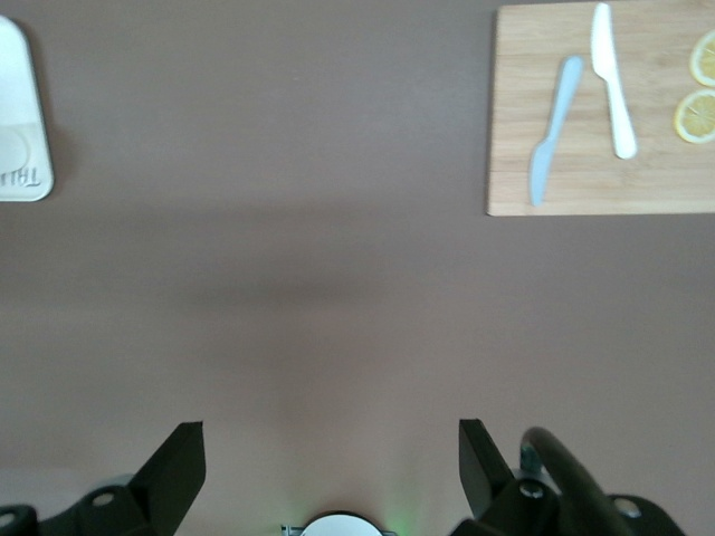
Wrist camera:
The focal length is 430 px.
[INFO] estimated depth of the surface at (45, 327): 63 cm
[INFO] estimated depth of the surface at (333, 249): 58 cm
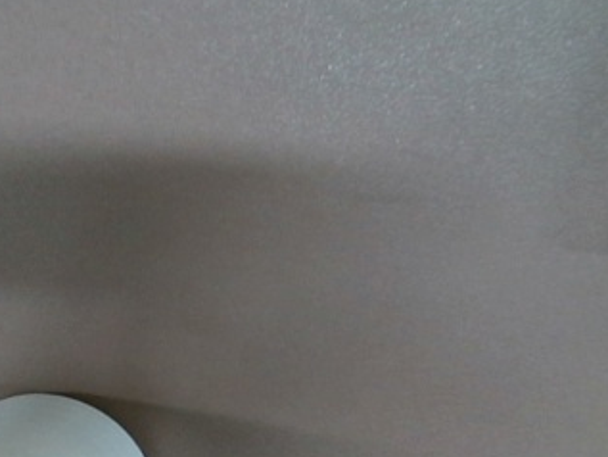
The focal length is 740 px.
[INFO] estimated depth of the surface at (188, 454): 18 cm
[INFO] estimated depth of the surface at (73, 198): 17 cm
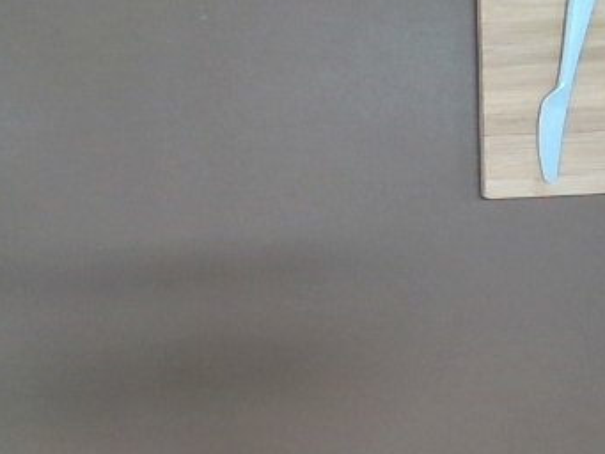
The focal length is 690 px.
[INFO] estimated depth of the surface at (424, 160): 61 cm
[INFO] estimated depth of the surface at (254, 428): 65 cm
